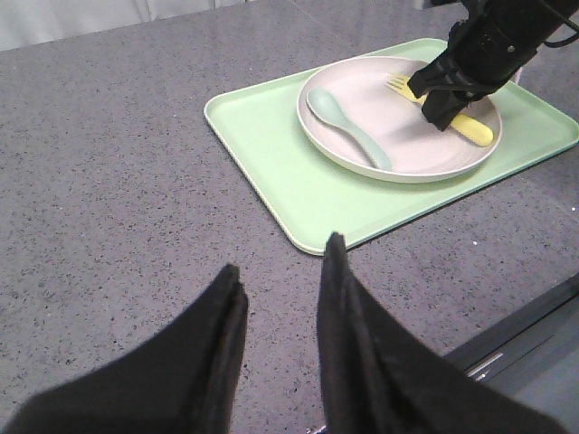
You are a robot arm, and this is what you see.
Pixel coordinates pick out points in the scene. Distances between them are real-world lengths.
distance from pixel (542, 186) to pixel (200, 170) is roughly 13.7in
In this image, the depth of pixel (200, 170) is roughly 18.3in.
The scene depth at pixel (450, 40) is 17.1in.
